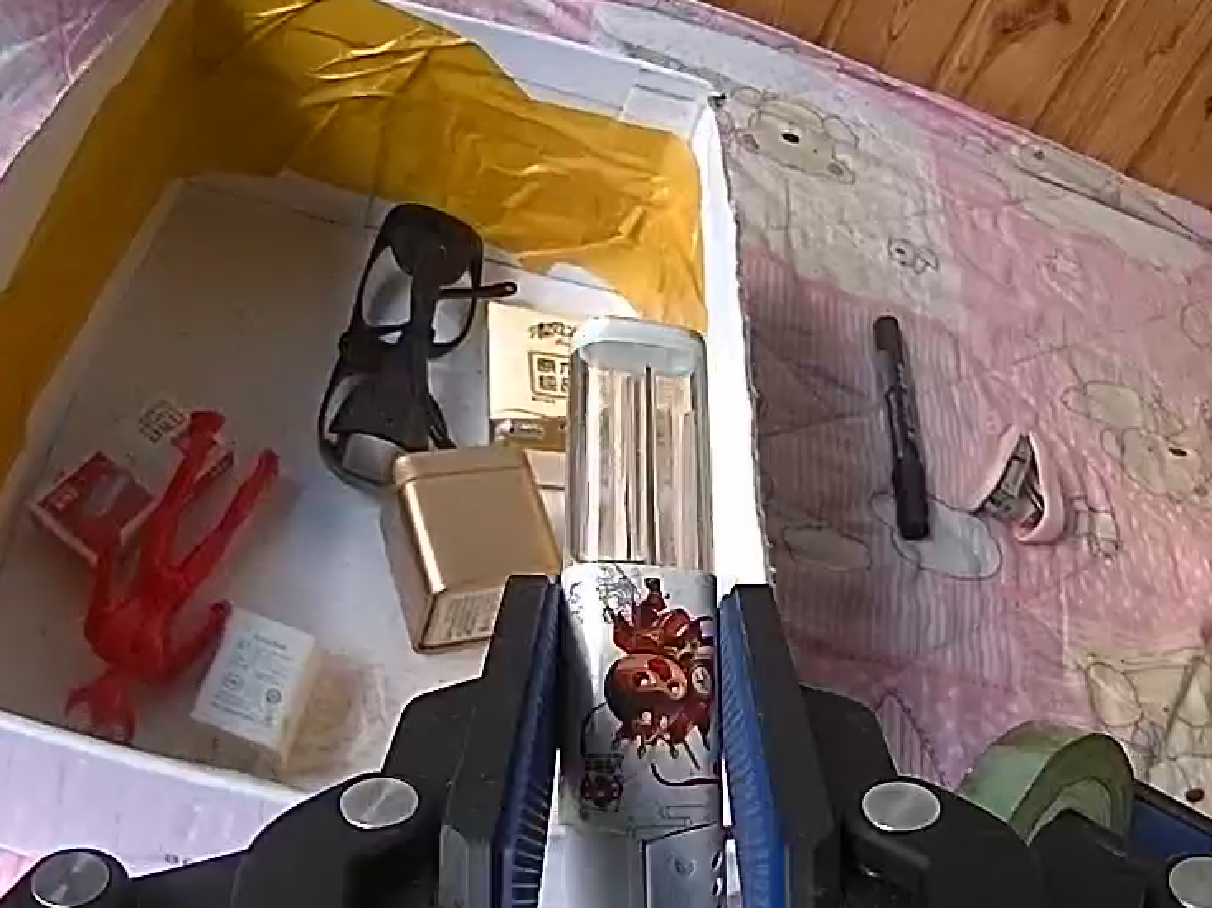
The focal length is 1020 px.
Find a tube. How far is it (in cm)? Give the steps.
Location: (639, 501)
Opposite edges: (565, 638), (714, 638)
Span in the image = 714 - 565 = 149 px
Physical span: about 1.7 cm
Distance = focal length * physical span / span in the image = 1020 * 1.7 / 149 = 11.6 cm
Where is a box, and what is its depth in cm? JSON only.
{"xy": [78, 789], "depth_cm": 17.5}
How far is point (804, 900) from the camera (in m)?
0.071
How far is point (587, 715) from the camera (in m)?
0.110
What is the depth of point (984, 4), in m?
0.659
